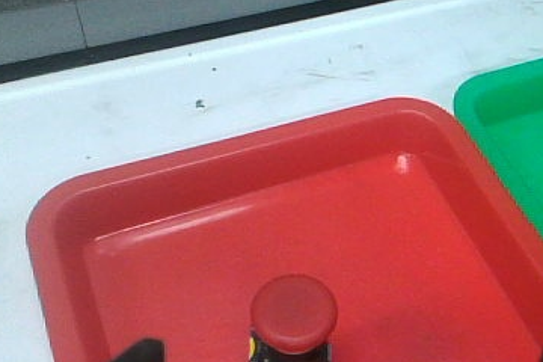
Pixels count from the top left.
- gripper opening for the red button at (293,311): 3.7 centimetres.
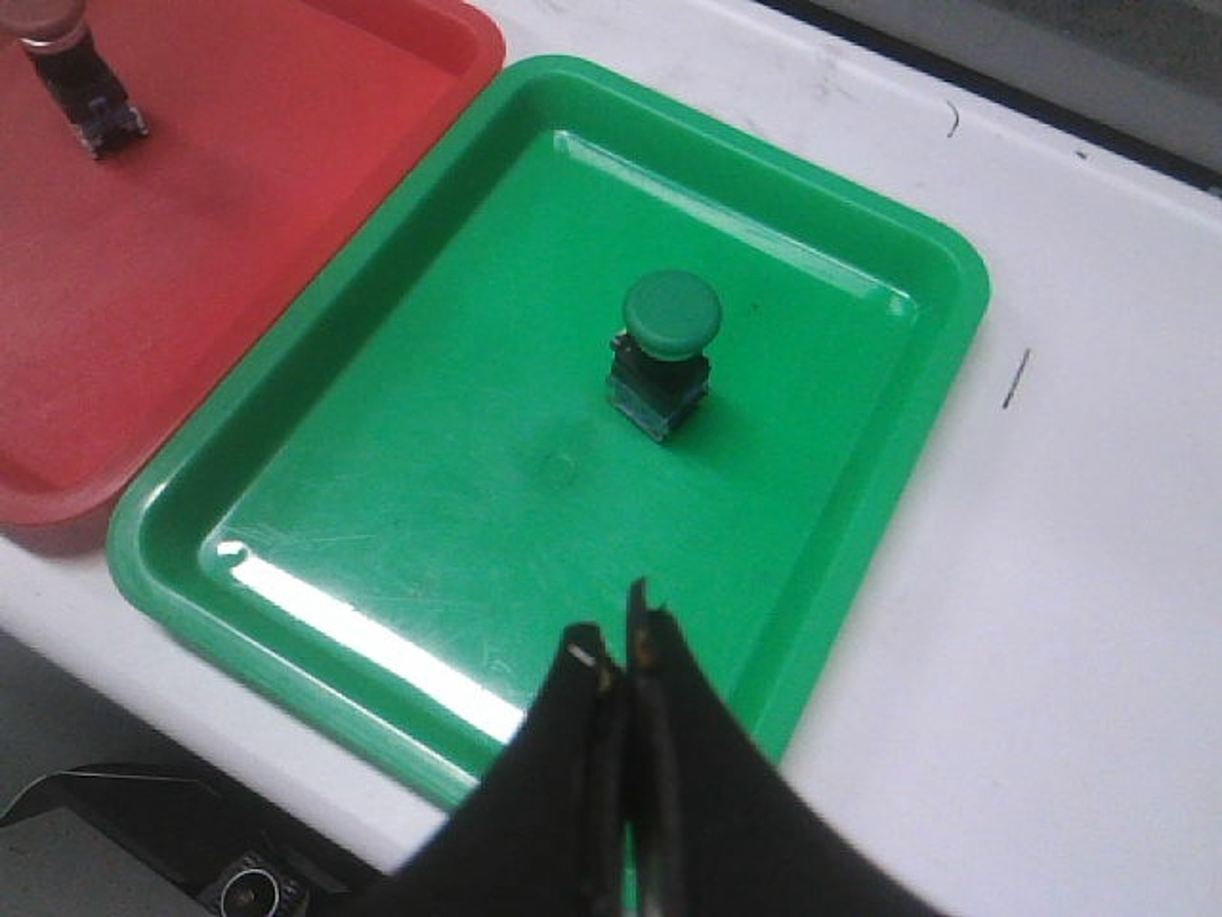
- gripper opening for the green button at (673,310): 3.6 centimetres.
